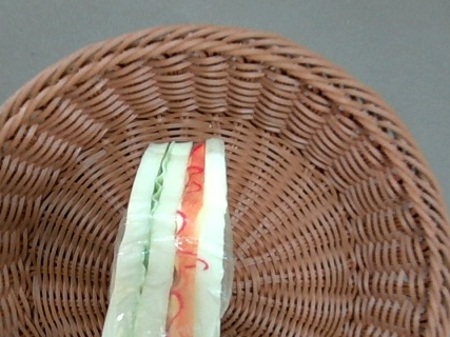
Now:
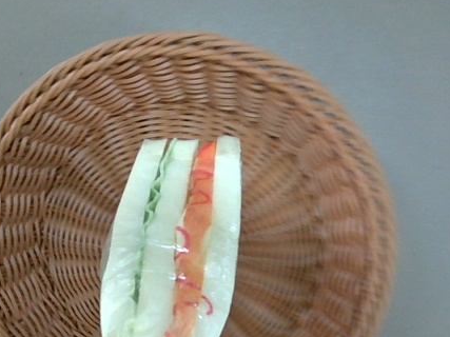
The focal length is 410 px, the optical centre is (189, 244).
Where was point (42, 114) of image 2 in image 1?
[61, 100]
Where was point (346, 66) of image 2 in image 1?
[401, 105]
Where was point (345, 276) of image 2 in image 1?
[385, 335]
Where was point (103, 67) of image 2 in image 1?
[149, 57]
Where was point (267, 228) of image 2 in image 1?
[299, 270]
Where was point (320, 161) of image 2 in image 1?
[375, 202]
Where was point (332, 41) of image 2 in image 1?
[390, 76]
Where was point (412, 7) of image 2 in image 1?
out of view
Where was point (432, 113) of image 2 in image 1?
out of view
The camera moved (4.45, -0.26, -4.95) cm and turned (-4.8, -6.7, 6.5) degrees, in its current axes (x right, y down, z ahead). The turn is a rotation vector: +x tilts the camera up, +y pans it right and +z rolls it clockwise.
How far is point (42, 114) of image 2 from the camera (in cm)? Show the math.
Same point in image 1: (61, 100)
Lens distortion: small
With the camera's turn undone = (61, 100) rotated by (4.8, 6.7, -6.5) degrees = (92, 78)
Disparity in x = 92 - 42 = 50 px
Pixels from centre = 92 - 189 = -97 px
Depth = (focal length * move right - pixels from centre * move ahead) / disparity = (410 * 4.45 - (-97) * (-4.95)) / 50 = (1824.5 - 480.15) / 50 = 1344.35 / 50 = 26.9 cm
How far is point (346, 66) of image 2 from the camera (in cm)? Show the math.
Same point in image 1: (401, 105)
Lens distortion: small
With the camera's turn undone = (401, 105) rotated by (4.8, 6.7, -6.5) degrees = (454, 25)
Disparity in x = 454 - 346 = 108 px
Pixels from centre = 454 - 189 = 265 px
Depth = (focal length * move right - pixels from centre * move ahead) / disparity = (410 * 4.45 - 265 * (-4.95)) / 108 = (1824.5 - (-1311.75)) / 108 = 3136.25 / 108 = 29.0 cm
